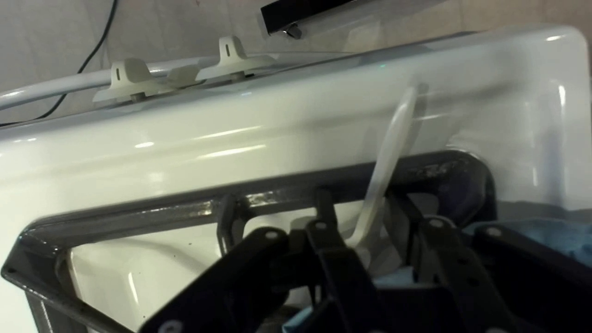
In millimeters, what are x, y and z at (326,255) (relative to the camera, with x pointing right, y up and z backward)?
(8, -26, -100)

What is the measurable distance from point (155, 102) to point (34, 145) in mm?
69

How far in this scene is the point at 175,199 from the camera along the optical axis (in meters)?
0.187

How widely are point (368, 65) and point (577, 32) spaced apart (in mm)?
92

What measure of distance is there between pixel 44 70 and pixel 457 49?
1504mm

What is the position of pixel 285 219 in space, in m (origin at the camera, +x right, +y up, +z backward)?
(-0.007, -0.030, -0.198)

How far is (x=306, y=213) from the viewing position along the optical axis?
19.3cm

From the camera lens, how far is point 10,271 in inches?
6.85

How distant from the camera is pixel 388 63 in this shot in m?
0.168

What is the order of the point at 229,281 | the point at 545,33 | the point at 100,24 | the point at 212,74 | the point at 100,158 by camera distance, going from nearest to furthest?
the point at 229,281 → the point at 545,33 → the point at 100,158 → the point at 212,74 → the point at 100,24

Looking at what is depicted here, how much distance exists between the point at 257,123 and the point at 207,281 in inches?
3.83

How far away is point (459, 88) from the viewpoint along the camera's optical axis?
0.162 m

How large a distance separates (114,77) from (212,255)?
0.452ft

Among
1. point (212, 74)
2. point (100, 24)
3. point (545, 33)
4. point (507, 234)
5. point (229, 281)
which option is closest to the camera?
point (229, 281)

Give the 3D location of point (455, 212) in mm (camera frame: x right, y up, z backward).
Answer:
(71, -20, -154)

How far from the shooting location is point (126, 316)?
0.737 feet

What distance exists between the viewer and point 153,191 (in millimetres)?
189

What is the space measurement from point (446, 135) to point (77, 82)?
1.192 feet

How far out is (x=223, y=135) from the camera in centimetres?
17.9

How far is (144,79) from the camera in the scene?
0.243m

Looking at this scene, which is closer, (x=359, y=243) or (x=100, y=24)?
(x=359, y=243)

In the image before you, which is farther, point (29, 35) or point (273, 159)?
point (29, 35)

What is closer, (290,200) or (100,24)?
(290,200)
